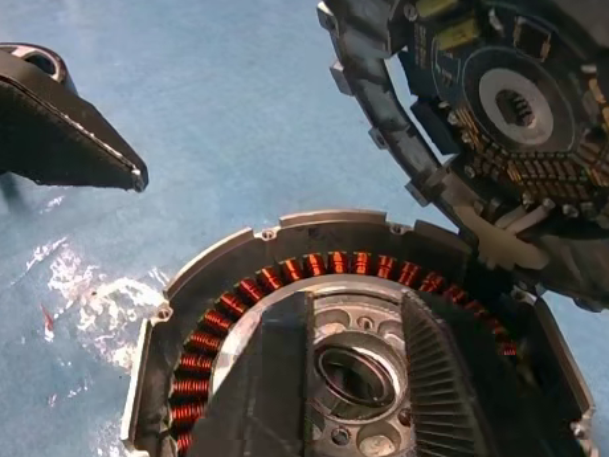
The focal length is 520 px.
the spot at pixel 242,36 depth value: 31 centimeters
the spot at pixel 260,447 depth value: 6 centimeters
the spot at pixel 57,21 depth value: 33 centimeters
